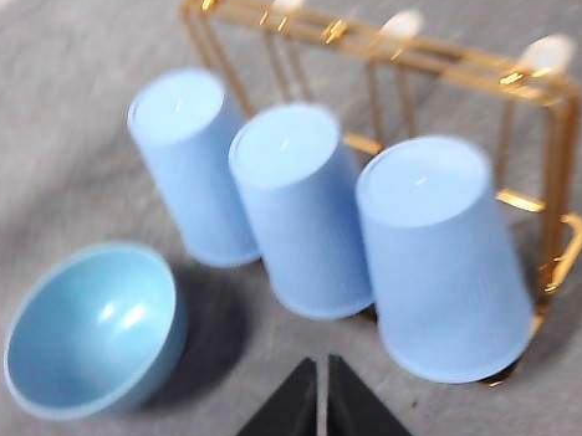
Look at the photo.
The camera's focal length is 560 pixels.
Along the camera's viewing axis, the bowl located at (92, 332) is 40.9 cm out.
In this photo, of the spot at (246, 303) and the cupboard located at (558, 169), the more distant one is the spot at (246, 303).
From the camera's viewpoint, the farther of the spot at (255, 311) and the spot at (169, 184) is the spot at (255, 311).
Comparing the spot at (25, 86) with the spot at (36, 296), the nearer to the camera is the spot at (36, 296).
The depth of the spot at (297, 47) is 55.6 cm.
The spot at (326, 383) has a depth from the camera of 34.9 cm.
The segment joining the spot at (246, 303) and the bowl located at (92, 332) has a length of 11.2 cm.
